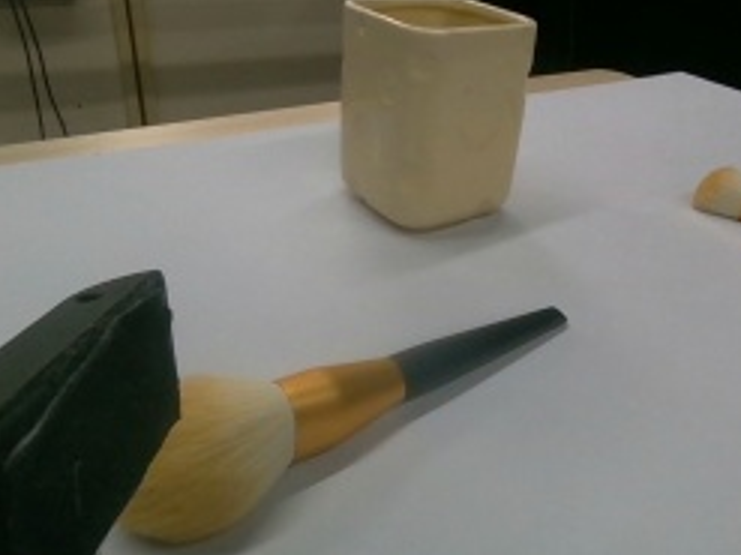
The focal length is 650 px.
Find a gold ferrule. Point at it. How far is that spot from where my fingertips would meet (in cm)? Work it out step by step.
Where the fingertips would meet: at (474, 289), depth ≈ 11.2 cm
Gold ferrule: at (340, 394), depth ≈ 21.1 cm
Forward = object depth - fingertip depth = 21.1 - 11.2 = 9.9 cm
Right of the fingertips ≈ -3.4 cm
Down from the fingertips ≈ 4.0 cm
Distance = sqrt(forward^2 + right^2 + down^2) = sqrt(9.9^2 + (-3.4)^2 + 4.0^2) = 11.2 cm
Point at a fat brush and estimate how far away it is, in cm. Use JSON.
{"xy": [256, 424], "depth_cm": 18.4}
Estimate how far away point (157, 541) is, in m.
0.18
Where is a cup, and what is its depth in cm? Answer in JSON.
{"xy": [439, 49], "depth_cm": 29.8}
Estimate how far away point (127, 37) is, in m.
1.37
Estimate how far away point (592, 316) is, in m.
0.30
